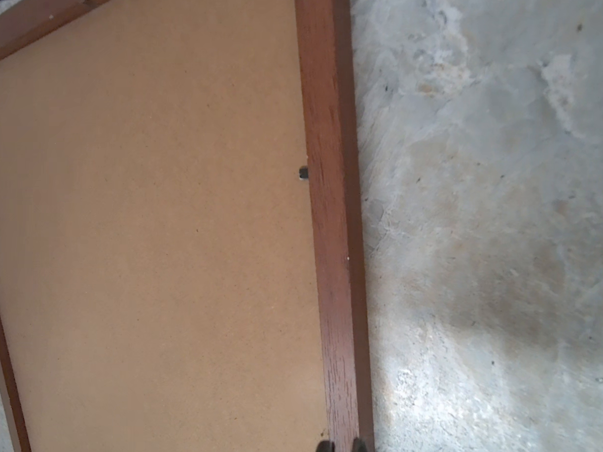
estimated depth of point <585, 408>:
9.5cm
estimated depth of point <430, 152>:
12.1cm
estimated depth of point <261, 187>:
15.6cm
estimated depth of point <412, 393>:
12.8cm
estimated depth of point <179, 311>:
19.3cm
